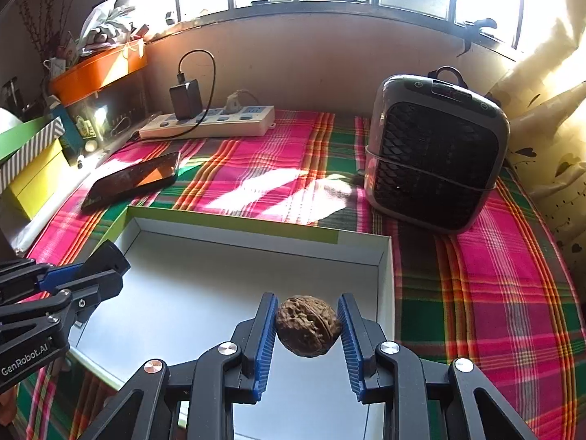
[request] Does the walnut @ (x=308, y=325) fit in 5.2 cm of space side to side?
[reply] yes
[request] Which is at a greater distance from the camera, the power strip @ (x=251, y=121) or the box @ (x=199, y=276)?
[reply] the power strip
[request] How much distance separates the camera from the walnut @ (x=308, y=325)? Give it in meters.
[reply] about 0.103 m
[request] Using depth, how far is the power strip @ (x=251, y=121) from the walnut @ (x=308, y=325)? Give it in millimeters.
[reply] about 324 mm
